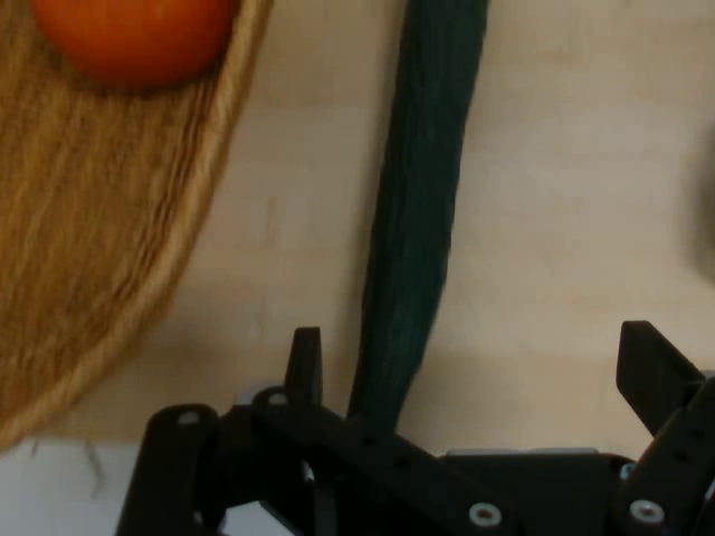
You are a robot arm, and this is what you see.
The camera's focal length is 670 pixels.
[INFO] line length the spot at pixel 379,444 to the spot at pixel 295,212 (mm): 214
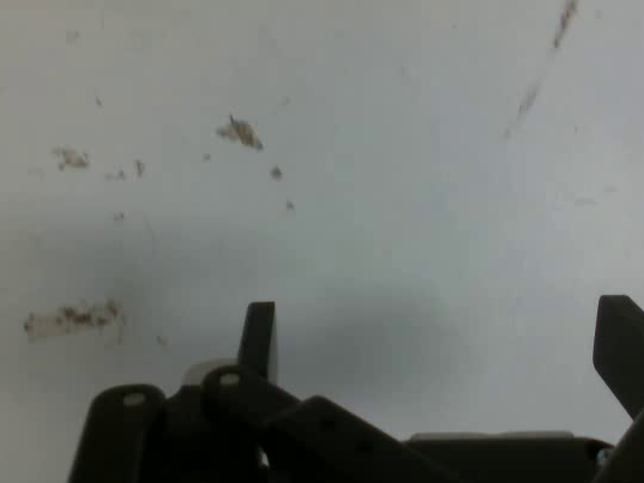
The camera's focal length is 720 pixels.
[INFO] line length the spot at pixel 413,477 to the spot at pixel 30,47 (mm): 259
